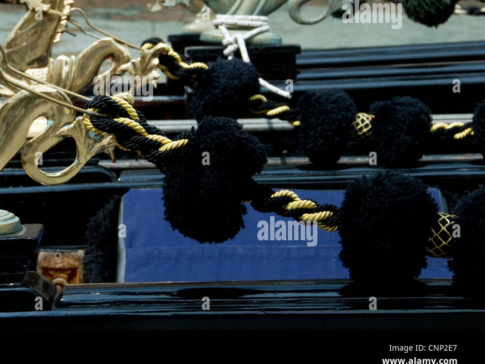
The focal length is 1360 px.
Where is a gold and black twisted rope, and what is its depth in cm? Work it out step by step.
Position in the image: (277, 202)
Endpoints: (86, 115), (448, 255)
Size in the image = sqrt((448 - 86)**2 + (255 - 115)**2) = 388 px
Actual size ~ 38.8 cm
Distance = focal length * actual size / size in the image = 1360 * 38.8 / 388 = 136.0 cm
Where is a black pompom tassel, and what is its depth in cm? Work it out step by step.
Position in the image: (211, 180)
Endpoints: (191, 237), (234, 120)
Size in the image = sqrt((234 - 191)**2 + (237 - 120)**2) = 125 px
Actual size ~ 12.2 cm
Distance = focal length * actual size / size in the image = 1360 * 12.2 / 125 = 132.7 cm
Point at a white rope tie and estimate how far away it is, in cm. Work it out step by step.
Position in the image: (241, 47)
Endpoints: (219, 16), (287, 98)
Size in the image = sqrt((287 - 219)**2 + (98 - 16)**2) = 107 px
Actual size ~ 16.5 cm
Distance = focal length * actual size / size in the image = 1360 * 16.5 / 107 = 209.7 cm
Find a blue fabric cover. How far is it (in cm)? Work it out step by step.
Position in the image: (234, 252)
Endpoints: (123, 241), (445, 261)
Size in the image = sqrt((445 - 123)**2 + (261 - 241)**2) = 323 px
Actual size ~ 36.8 cm
Distance = focal length * actual size / size in the image = 1360 * 36.8 / 323 = 154.9 cm
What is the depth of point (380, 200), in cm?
131.9
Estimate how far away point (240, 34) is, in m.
2.122
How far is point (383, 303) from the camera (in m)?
1.296
